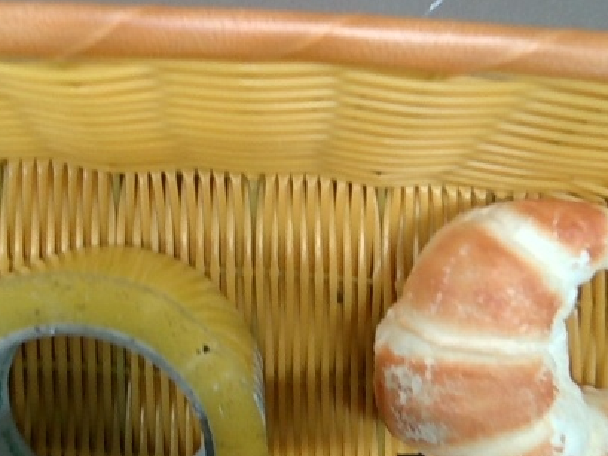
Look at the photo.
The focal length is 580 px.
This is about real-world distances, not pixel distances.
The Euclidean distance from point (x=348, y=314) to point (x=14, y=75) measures 129 mm.
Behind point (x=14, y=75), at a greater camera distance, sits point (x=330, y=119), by 26 mm.
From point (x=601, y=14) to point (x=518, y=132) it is 76 mm.
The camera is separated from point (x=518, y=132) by 165 mm.
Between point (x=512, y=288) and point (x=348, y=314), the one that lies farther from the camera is point (x=348, y=314).
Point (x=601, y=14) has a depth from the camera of 207 mm.
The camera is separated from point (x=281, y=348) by 203 mm.
